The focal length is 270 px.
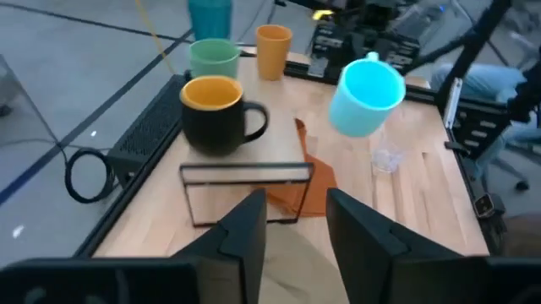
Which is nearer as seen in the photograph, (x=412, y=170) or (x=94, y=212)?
(x=412, y=170)

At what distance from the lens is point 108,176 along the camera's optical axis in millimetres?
1371

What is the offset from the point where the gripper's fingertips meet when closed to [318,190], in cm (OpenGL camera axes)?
(9.1, -6.1, -49.6)

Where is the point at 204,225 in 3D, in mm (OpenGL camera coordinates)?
(-132, -138, -528)

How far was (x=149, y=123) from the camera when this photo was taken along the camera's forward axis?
3.596 feet

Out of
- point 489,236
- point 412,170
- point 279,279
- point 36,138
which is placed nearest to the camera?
point 279,279

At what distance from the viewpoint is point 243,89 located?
60.0cm

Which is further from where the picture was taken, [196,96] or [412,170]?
[412,170]

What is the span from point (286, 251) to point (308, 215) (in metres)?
0.098

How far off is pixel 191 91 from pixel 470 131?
0.959 m

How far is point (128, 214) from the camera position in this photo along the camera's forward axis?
1.729 feet

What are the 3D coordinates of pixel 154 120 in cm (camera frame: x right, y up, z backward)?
(-48.1, 13.9, -111.1)

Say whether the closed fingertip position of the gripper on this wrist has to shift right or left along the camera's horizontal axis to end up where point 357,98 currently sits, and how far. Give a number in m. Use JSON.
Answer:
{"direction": "right", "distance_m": 0.115}

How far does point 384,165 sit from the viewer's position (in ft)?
2.243

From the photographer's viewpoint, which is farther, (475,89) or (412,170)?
(475,89)

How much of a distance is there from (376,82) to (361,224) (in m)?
0.360

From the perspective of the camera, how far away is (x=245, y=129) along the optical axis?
1.452 feet

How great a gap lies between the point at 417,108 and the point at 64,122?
2.135 m

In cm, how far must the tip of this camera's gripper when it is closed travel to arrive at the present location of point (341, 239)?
2.6

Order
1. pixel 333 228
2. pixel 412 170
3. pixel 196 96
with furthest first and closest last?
pixel 412 170
pixel 196 96
pixel 333 228

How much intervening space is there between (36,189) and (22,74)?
1.336 m

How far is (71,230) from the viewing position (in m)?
1.319

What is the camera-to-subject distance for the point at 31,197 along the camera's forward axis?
56.48 inches

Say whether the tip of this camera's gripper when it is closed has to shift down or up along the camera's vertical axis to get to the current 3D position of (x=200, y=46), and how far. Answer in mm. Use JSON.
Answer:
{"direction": "up", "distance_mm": 202}

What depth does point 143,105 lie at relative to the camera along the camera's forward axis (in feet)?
6.788

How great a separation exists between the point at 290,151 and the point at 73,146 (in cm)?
179.5

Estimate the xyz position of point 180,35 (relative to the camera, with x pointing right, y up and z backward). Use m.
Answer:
(-0.994, 1.291, -2.940)
